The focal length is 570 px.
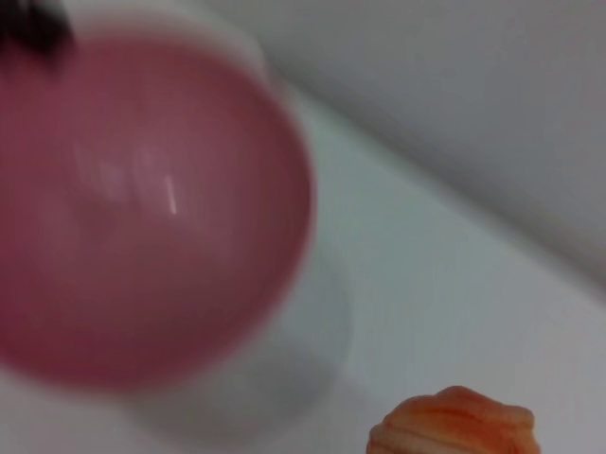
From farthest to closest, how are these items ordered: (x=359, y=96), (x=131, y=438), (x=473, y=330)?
(x=359, y=96) → (x=473, y=330) → (x=131, y=438)

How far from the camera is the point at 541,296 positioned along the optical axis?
1.359 feet

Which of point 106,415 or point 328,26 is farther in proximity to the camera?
point 328,26

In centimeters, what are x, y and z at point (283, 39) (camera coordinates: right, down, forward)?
(-2.2, -15.9, 48.4)

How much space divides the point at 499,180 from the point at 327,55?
6.64 inches

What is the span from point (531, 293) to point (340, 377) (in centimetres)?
16.1

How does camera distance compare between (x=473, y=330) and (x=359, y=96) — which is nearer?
(x=473, y=330)

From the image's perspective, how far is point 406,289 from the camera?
0.396 meters

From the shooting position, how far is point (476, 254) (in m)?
0.427

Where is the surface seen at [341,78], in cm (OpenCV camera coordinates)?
(2.6, -12.3, 47.2)

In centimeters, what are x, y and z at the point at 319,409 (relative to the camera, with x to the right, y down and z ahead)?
(0.6, 10.5, 33.4)

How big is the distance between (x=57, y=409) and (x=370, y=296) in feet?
0.654

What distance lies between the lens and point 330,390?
1.125 feet

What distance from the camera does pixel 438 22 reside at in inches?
15.39

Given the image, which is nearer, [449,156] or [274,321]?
[274,321]

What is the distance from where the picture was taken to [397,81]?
440 millimetres

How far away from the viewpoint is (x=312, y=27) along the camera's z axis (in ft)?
1.504

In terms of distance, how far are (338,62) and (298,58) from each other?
0.135ft

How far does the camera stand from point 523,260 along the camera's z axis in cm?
43.3

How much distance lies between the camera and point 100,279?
0.339 m

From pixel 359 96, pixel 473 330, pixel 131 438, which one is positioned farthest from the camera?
pixel 359 96

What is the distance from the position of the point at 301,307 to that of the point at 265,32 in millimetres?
252

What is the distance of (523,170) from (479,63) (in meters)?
0.085
